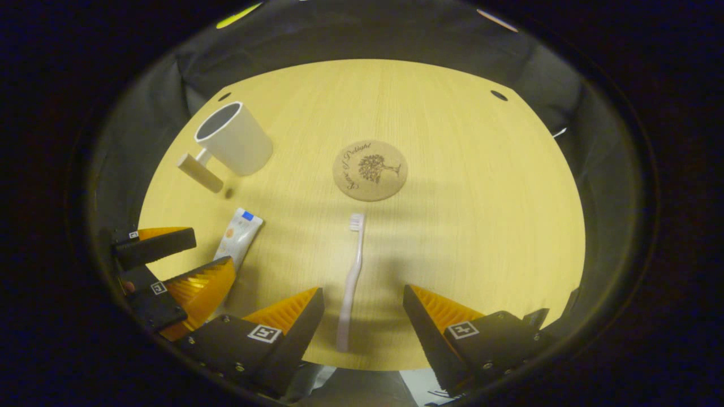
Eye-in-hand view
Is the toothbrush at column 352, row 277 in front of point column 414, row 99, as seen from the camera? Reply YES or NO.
YES

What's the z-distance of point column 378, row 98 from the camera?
roughly 28.6 cm

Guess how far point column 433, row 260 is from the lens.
roughly 18.2 cm

